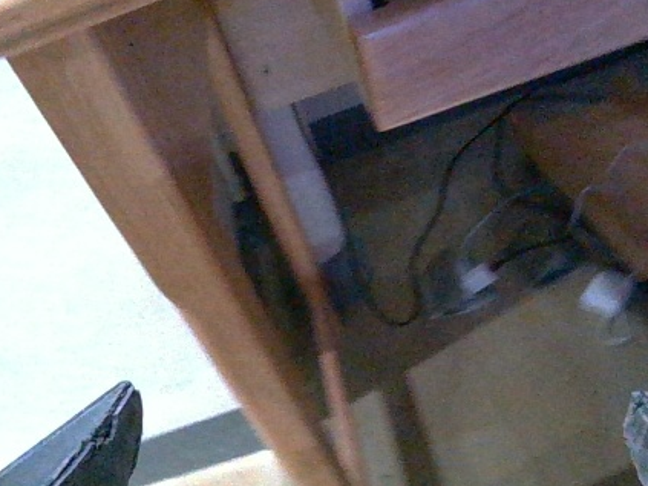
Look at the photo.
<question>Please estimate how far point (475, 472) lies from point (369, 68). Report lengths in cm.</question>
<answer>67.0</answer>
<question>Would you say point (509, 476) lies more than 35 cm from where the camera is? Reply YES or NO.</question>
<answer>YES</answer>
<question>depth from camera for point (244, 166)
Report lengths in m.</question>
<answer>0.830</answer>
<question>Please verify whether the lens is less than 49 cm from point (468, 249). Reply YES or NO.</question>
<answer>NO</answer>
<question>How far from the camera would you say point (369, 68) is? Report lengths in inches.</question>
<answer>9.9</answer>
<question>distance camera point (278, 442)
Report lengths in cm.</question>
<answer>43.2</answer>
